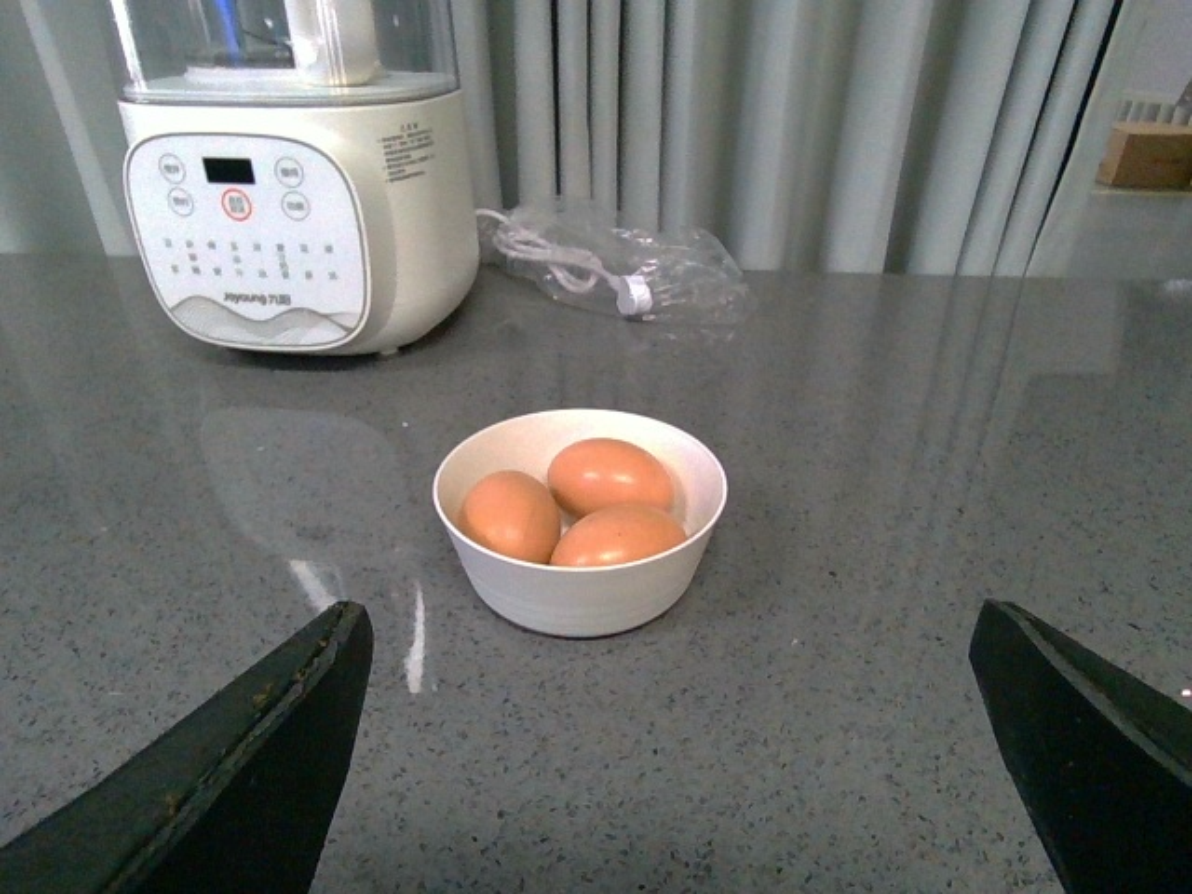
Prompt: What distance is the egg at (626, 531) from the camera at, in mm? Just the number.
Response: 275

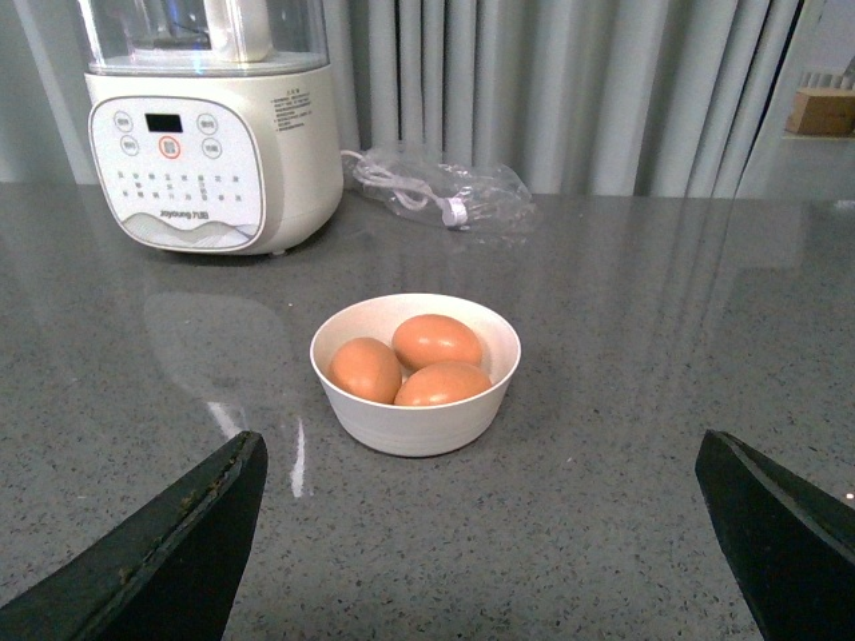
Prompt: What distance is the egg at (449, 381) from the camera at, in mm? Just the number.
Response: 276

